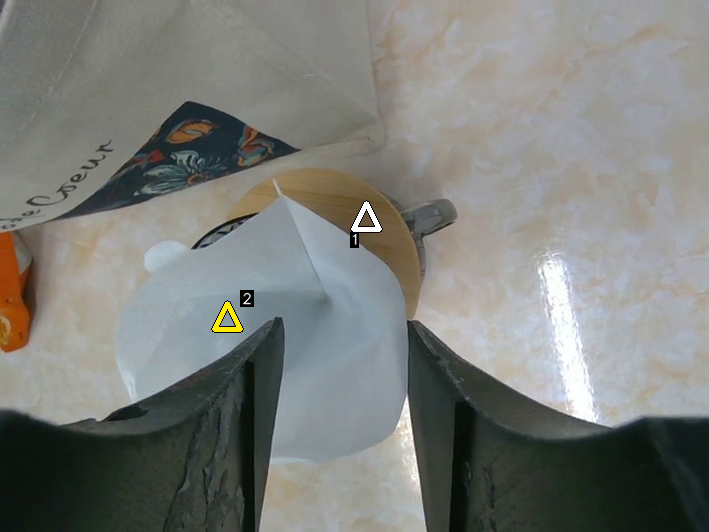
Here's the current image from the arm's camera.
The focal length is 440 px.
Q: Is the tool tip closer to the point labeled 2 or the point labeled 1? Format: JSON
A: {"result": "point labeled 2"}
